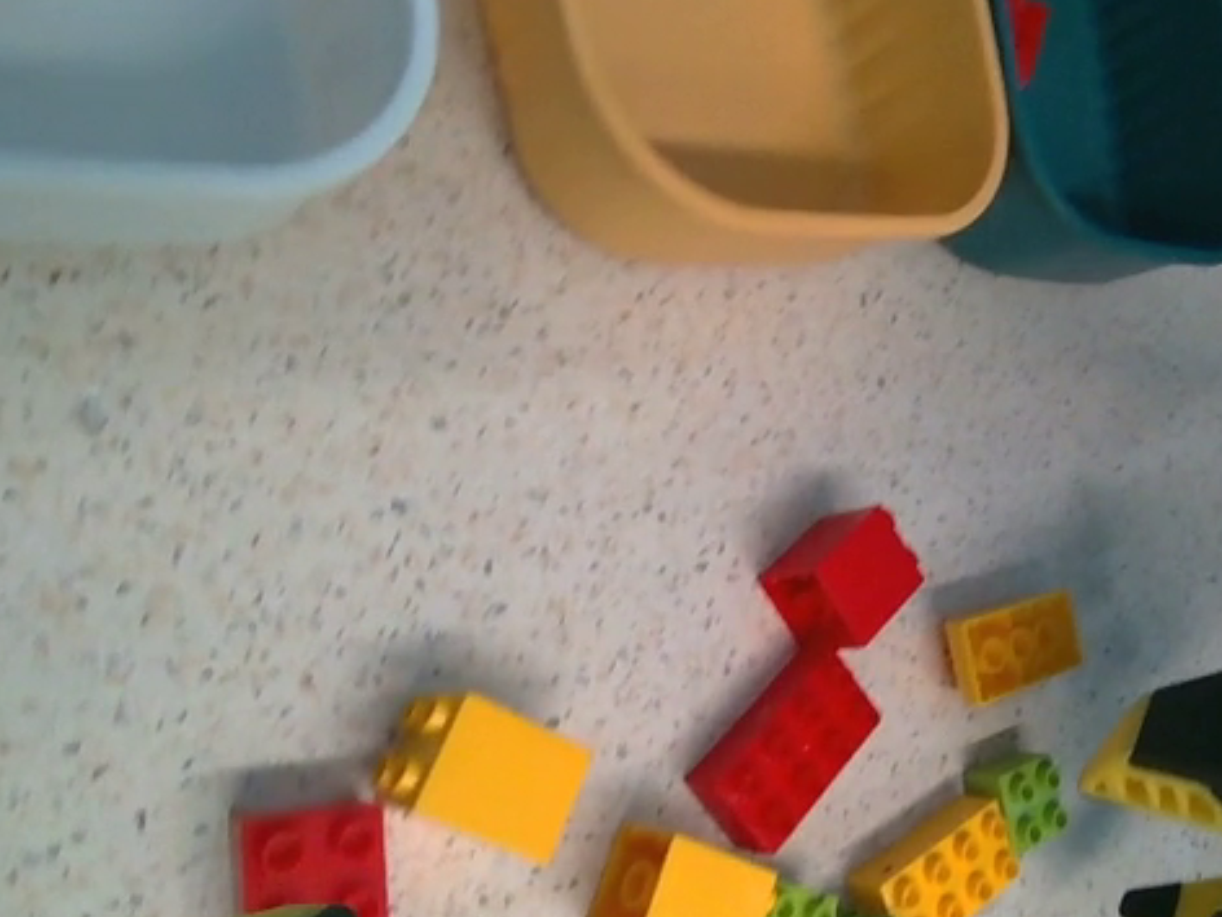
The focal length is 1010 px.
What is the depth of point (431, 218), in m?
0.28
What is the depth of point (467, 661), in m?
0.28
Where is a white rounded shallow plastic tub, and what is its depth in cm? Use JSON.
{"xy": [120, 107], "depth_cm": 23.7}
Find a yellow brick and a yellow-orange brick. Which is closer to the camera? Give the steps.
Yellow brick: pixel (475, 768), depth ≈ 24.6 cm
Yellow-orange brick: pixel (1010, 646), depth ≈ 38.0 cm
Comparison: 24.6 < 38.0
Answer: yellow brick
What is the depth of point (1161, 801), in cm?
32.7
